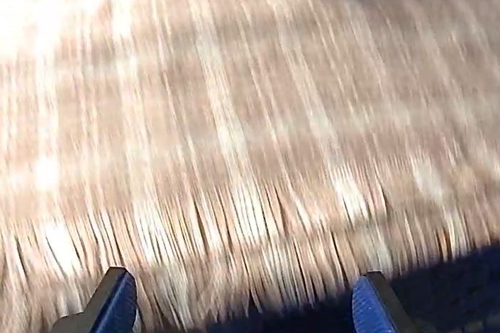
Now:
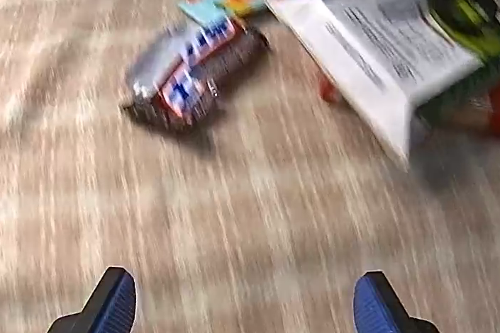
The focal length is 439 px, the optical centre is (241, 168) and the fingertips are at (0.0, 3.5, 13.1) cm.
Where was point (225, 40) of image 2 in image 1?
out of view
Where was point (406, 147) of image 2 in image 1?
out of view
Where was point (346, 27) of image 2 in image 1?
out of view
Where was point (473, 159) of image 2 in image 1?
out of view
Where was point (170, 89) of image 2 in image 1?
out of view
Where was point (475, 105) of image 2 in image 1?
out of view
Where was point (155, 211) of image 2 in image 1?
[101, 8]
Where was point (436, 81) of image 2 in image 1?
out of view
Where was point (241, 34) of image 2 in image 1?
out of view
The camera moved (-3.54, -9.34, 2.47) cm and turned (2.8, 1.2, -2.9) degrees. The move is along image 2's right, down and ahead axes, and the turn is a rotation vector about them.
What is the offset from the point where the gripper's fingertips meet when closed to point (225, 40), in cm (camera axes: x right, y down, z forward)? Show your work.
In image 1: out of view, so can't triangulate
Depth by eye: about 21.4 cm
Right of the camera: about -0.8 cm
Down from the camera: about -6.4 cm
Offset = (right, down, depth) - fingertips = (-0.8, -6.4, 21.4) - (0.0, 3.5, 13.1) = (-0.8, -9.9, 8.3) cm
Between the fingers? no
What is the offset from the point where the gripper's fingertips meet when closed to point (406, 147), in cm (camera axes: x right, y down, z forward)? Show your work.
In image 1: out of view, so can't triangulate
Depth by eye: about 16.7 cm
Right of the camera: about 6.6 cm
Down from the camera: about -0.8 cm
Offset = (right, down, depth) - fingertips = (6.6, -0.8, 16.7) - (0.0, 3.5, 13.1) = (6.6, -4.3, 3.6) cm
Between the fingers? no
